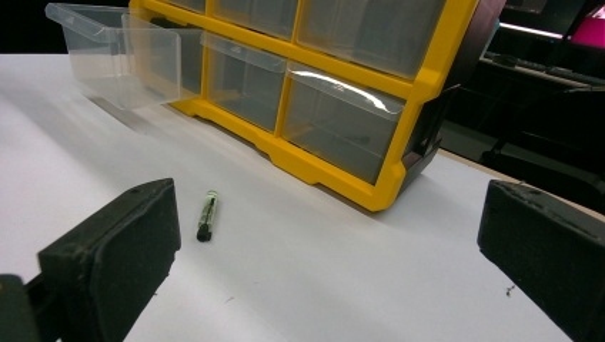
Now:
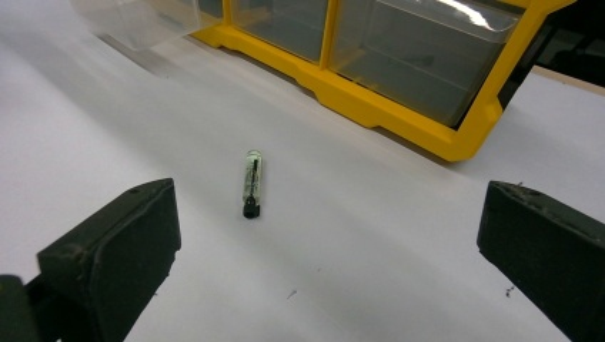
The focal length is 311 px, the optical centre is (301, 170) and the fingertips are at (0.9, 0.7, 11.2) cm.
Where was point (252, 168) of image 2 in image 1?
[209, 203]
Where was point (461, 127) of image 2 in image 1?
[377, 183]
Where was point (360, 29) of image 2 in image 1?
[309, 111]
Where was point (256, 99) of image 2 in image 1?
[219, 156]
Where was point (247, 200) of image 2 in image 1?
[201, 226]
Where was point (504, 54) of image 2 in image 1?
[398, 129]
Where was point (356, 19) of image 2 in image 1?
[303, 102]
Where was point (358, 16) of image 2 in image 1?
[305, 100]
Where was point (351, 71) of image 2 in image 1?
[300, 140]
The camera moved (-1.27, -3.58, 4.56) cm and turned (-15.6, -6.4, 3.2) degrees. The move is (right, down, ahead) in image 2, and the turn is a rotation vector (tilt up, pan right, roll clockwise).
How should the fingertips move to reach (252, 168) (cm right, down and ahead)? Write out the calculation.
In image 1: (209, 203)
Lens distortion: small
Corrected for the turn = (209, 203) rotated by (15.6, 6.4, -3.2) degrees = (245, 122)
Shift in y = 122 - 168 = -46 px
Pixels from centre = 122 - 170 = -48 px
Depth = (focal length × move down - pixels from centre × move ahead) / shift = (311 × (-3.58) - (-48) × 4.56) / (-46) = (-1113.38 - (-218.88)) / (-46) = -894.5 / (-46) = 19.4 cm
Right of the camera = (x - centre x) × depth / focal length = (252 - 301) × 19.4 / 311 = -3.1 cm
Down from the camera = (y - centre y) × depth / focal length = (168 - 170) × 19.4 / 311 = -0.1 cm
Offset = (right, down, depth) - fingertips = (-3.1, -0.1, 19.4) - (0.9, 0.7, 11.2) = (-4.0, -0.8, 8.2) cm
Between the fingers? no
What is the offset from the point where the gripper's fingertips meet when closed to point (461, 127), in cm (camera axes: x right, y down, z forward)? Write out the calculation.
In image 1: (377, 183)
Lens distortion: small
Corrected for the turn = (377, 183) rotated by (15.6, 6.4, -3.2) degrees = (416, 90)
Shift in x = 416 - 461 = -45 px
Pixels from centre = 416 - 301 = 115 px
Depth = (focal length × move right - pixels from centre × move ahead) / shift = (311 × (-1.27) - 115 × 4.56) / (-45) = (-394.97 - 524.4) / (-45) = -919.37 / (-45) = 20.4 cm
Right of the camera = (x - centre x) × depth / focal length = (461 - 301) × 20.4 / 311 = 10.5 cm
Down from the camera = (y - centre y) × depth / focal length = (127 - 170) × 20.4 / 311 = -2.8 cm
Offset = (right, down, depth) - fingertips = (10.5, -2.8, 20.4) - (0.9, 0.7, 11.2) = (9.6, -3.5, 9.2) cm
Between the fingers? no
